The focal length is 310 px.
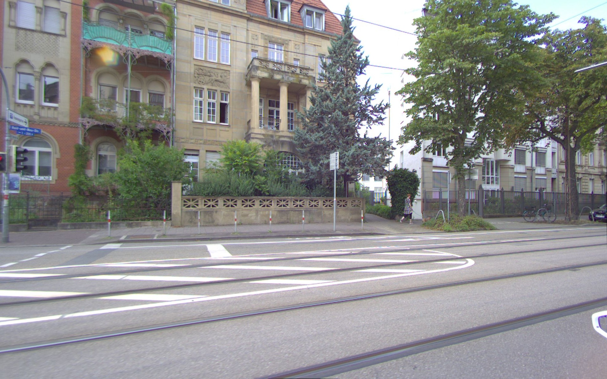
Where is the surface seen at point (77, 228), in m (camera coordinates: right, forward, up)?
(-9.26, 12.63, -1.42)

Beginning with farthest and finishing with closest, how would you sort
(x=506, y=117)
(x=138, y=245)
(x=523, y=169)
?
1. (x=523, y=169)
2. (x=506, y=117)
3. (x=138, y=245)

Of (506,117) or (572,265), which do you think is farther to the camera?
(506,117)

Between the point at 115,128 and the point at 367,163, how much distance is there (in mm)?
13785

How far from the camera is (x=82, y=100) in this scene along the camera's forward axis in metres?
16.1

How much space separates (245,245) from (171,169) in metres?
9.16

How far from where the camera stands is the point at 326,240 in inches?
411

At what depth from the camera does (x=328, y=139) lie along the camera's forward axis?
18675 millimetres

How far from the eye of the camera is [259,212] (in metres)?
16.2

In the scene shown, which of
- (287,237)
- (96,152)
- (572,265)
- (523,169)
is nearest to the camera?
(572,265)

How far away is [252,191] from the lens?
1666 cm

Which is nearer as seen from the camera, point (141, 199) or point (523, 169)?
point (141, 199)

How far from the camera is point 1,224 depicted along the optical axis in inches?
471

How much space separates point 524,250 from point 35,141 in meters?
23.1

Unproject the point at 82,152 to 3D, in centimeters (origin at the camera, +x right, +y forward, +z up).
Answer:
(-1175, 1635, 201)

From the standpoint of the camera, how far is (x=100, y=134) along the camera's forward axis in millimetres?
18311

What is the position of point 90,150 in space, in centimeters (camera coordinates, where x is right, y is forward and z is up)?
(-1163, 1682, 215)

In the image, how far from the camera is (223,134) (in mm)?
21300

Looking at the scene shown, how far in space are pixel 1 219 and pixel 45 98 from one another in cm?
1336

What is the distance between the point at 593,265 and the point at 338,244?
19.5 ft

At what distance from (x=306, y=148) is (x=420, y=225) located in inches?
315

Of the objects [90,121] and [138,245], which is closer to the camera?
[138,245]

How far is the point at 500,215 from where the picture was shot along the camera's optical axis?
2285 centimetres
